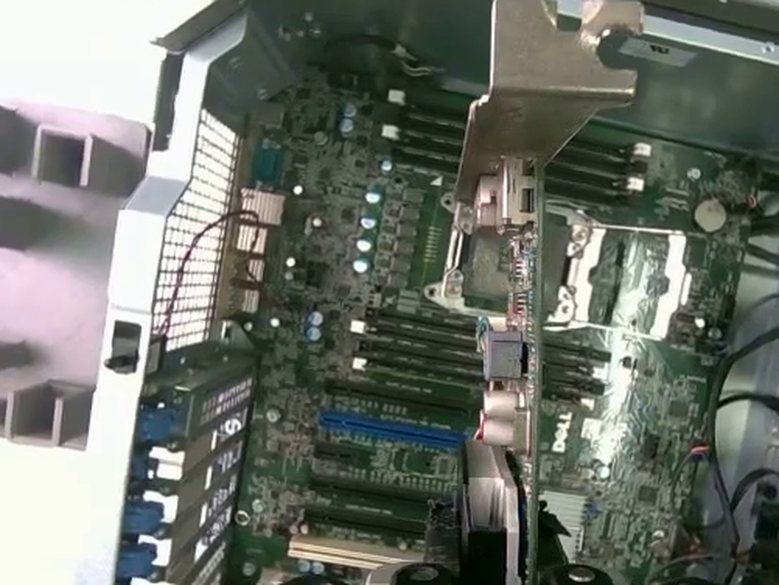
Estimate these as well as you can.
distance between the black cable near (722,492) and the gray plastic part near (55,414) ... 41.1 cm
